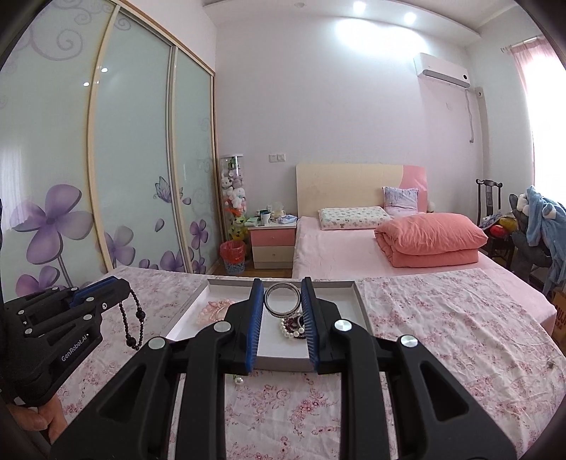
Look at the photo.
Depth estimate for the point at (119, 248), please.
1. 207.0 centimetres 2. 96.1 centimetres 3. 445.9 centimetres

2

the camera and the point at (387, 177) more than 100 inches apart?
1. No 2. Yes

1

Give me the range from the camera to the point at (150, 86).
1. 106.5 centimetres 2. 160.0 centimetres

1

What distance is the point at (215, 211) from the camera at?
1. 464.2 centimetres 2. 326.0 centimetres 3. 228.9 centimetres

3

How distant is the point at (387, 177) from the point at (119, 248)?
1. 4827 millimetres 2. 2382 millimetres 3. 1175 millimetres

2

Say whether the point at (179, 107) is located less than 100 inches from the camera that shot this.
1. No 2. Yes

2

